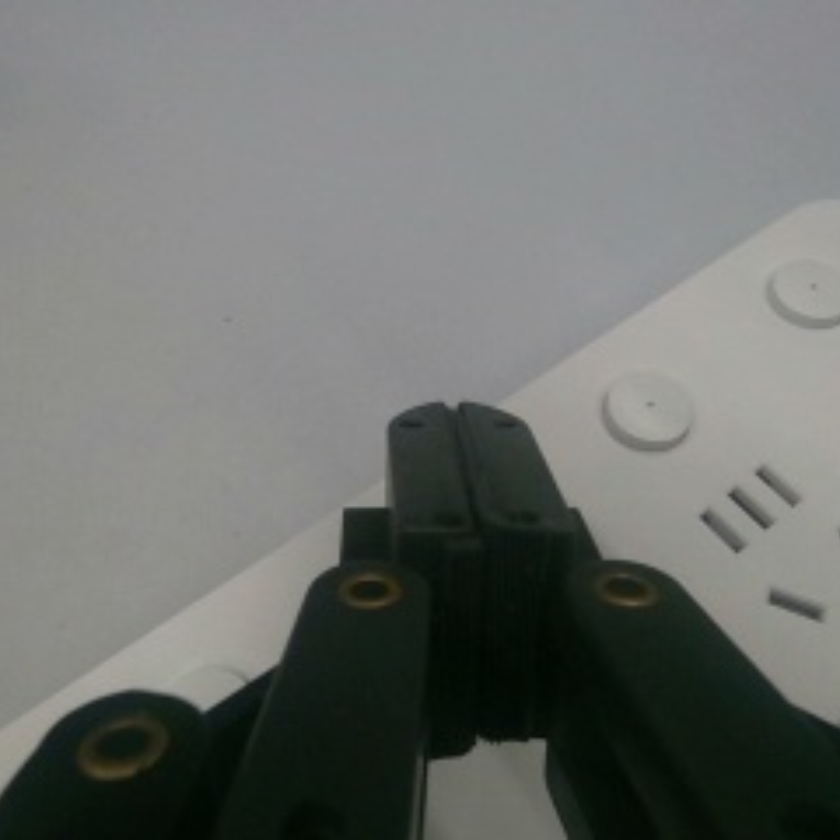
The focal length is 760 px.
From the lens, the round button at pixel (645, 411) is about 125 mm away.
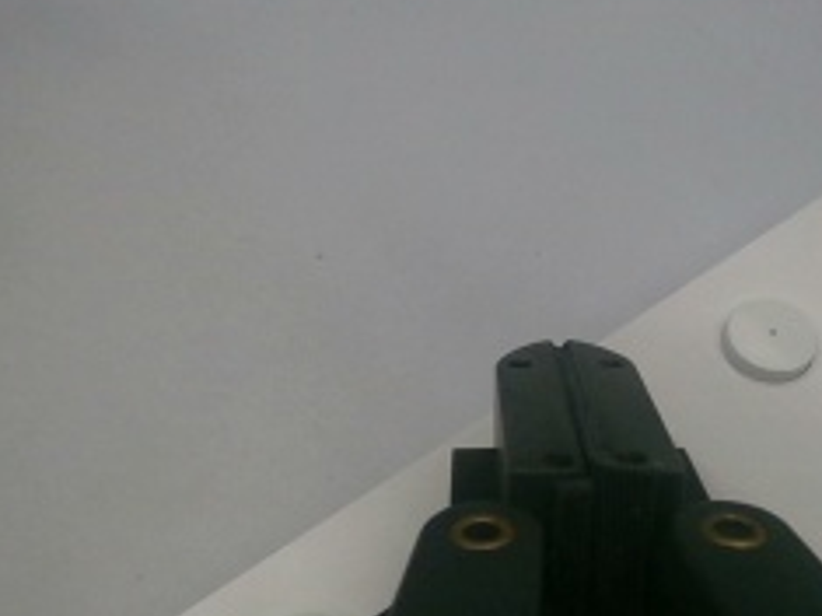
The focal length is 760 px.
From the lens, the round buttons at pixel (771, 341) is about 117 mm away.
